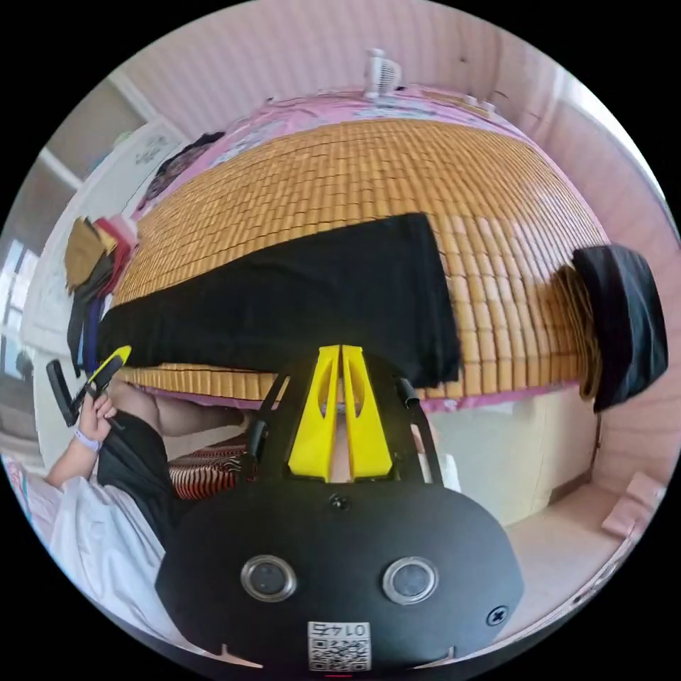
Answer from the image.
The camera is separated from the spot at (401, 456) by 6.0 cm.
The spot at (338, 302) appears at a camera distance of 26.5 cm.
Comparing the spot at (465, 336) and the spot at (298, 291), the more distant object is the spot at (298, 291).
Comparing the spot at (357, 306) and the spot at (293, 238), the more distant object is the spot at (293, 238).
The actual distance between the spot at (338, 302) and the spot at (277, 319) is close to 9.2 cm.
